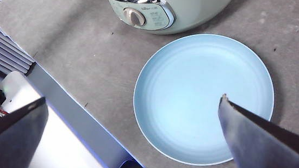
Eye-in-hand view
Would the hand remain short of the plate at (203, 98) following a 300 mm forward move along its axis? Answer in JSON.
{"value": false}
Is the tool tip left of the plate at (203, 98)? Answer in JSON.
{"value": true}
